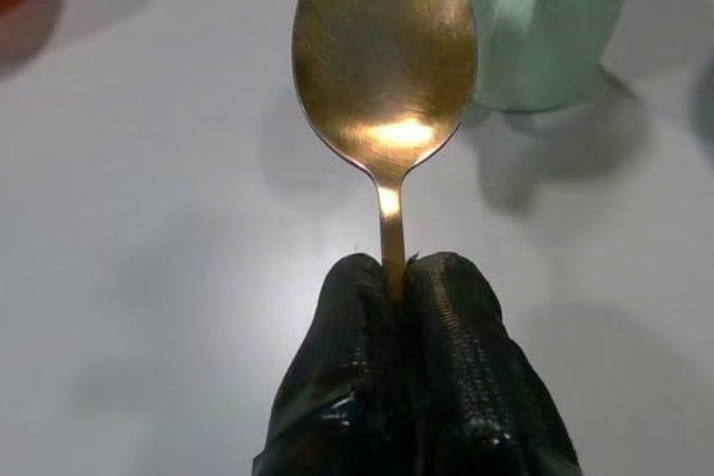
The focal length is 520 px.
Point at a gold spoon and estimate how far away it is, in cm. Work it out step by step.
Pixel: (385, 51)
Edge pixels: (303, 109), (461, 109)
Apparent span = 461 - 303 = 158 px
True span ≈ 3.6 cm
Depth = focal length * true span / apparent span = 520 * 3.6 / 158 = 11.8 cm
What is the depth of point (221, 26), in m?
0.26
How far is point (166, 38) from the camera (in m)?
0.26
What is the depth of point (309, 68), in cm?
11.9
